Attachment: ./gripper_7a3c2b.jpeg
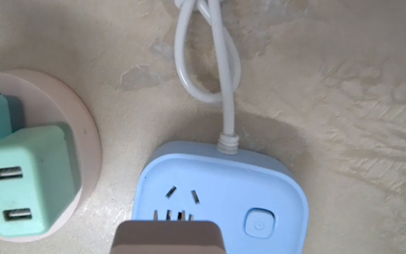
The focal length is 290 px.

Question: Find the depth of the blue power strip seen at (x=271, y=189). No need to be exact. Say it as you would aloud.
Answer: sixteen centimetres

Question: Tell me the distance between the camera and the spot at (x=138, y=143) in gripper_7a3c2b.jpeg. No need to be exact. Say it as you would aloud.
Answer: nineteen centimetres

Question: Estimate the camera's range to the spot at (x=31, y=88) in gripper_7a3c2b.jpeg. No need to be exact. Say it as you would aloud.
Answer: fifteen centimetres

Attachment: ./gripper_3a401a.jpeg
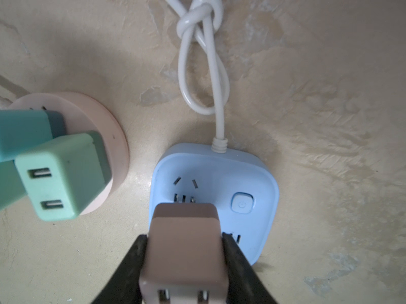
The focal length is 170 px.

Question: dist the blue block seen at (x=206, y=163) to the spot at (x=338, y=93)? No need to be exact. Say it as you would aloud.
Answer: eleven centimetres

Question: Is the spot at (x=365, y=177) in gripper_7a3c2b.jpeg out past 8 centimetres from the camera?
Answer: yes

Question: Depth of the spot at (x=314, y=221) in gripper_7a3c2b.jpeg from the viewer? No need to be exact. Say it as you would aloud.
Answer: twenty centimetres

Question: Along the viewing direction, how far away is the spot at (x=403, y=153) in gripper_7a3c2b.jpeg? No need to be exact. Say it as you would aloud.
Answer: nineteen centimetres

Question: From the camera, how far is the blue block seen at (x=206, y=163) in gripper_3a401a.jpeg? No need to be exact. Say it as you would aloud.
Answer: twelve centimetres

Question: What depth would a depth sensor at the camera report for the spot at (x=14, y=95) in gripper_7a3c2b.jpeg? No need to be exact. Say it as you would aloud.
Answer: fifteen centimetres

